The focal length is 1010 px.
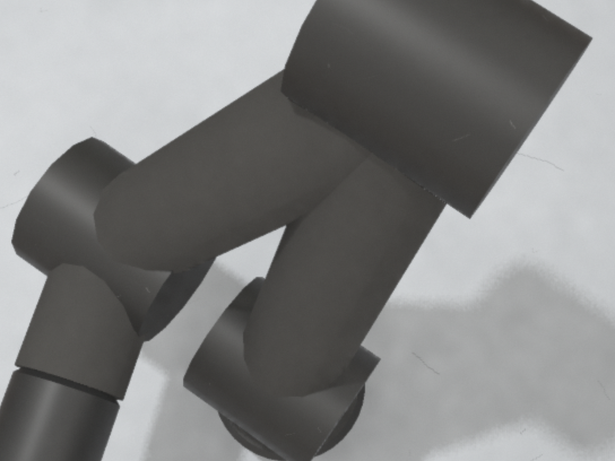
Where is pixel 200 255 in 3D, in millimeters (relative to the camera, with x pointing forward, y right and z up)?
(414, -44, -10)

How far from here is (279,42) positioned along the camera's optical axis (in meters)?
0.654

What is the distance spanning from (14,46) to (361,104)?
16.44 inches

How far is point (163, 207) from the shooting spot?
398mm

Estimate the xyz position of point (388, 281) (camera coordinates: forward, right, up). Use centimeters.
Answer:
(38.6, 3.1, -2.0)

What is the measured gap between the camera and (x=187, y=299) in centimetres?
49.1

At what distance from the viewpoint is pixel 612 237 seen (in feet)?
2.037

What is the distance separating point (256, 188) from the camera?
361mm

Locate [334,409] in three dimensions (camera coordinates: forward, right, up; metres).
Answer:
(0.457, 0.012, -0.082)

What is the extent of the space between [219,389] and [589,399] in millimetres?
248

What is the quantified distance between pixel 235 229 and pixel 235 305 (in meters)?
0.092

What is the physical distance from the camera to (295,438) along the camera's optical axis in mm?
463

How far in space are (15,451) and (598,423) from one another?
1.137ft

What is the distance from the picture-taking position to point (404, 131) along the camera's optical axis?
0.301 metres

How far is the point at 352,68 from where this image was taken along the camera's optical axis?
299 mm

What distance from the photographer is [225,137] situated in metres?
0.365
